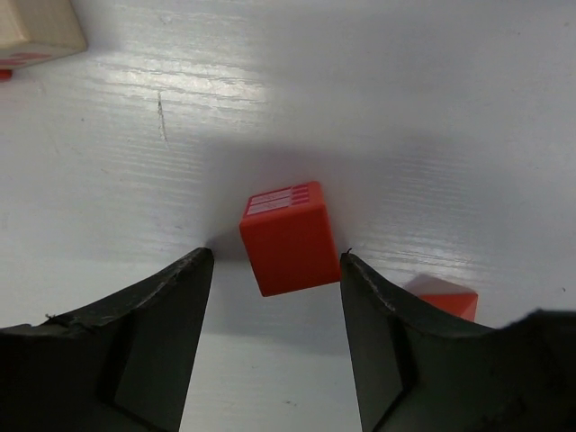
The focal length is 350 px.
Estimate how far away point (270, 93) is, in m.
0.129
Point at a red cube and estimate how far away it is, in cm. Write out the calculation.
Pixel: (288, 236)
Opposite edges: (276, 189), (300, 289)
Apparent size = √((300 − 276)² + (289 − 189)²) = 103 px
Actual size ≈ 3.9 cm
Depth = focal length × actual size ÷ apparent size = 350 × 3.9 ÷ 103 = 13.3 cm
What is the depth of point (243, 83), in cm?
12.7
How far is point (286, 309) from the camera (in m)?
0.162
